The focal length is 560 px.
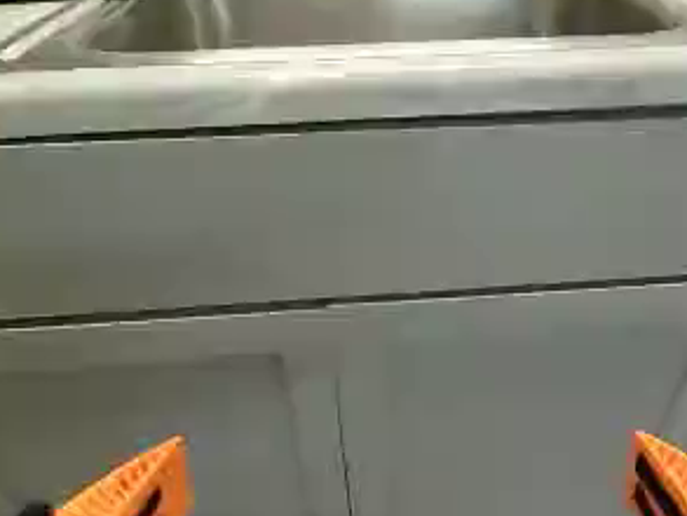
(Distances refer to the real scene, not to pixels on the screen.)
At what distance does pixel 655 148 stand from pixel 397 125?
0.209 metres

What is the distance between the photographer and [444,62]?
0.414 meters

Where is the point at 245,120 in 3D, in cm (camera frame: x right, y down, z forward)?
(-6.8, -9.6, 42.4)

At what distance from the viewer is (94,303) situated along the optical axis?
0.507 meters

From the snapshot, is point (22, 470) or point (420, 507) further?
point (420, 507)

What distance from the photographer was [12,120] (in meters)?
0.421

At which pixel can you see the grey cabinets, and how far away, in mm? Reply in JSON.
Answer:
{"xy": [547, 418], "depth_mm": 614}

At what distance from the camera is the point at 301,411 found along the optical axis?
1.942ft

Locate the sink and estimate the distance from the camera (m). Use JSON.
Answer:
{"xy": [385, 12], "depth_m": 0.819}

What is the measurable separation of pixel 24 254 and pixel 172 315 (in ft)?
0.397

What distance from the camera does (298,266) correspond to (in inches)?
19.36

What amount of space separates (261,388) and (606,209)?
36.8cm

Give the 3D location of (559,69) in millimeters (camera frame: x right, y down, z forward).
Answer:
(157, -135, 409)

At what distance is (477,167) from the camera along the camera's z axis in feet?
1.462

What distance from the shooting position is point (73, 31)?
0.530m

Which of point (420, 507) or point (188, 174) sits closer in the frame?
point (188, 174)

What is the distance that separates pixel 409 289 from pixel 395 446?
228mm

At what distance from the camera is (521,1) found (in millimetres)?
803

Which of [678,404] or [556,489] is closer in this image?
[678,404]
